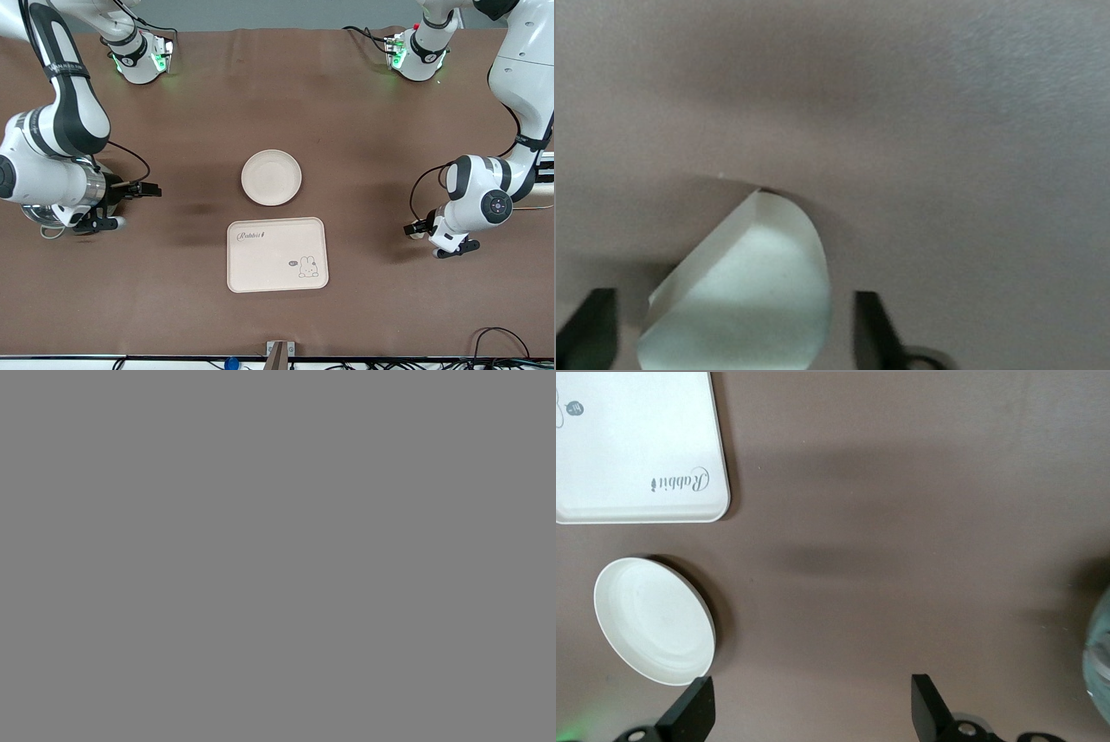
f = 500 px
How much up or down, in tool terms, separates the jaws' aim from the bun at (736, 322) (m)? up: 0.012
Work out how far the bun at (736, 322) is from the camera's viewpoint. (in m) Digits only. 0.142
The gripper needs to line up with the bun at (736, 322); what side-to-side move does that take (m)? right: 0.002
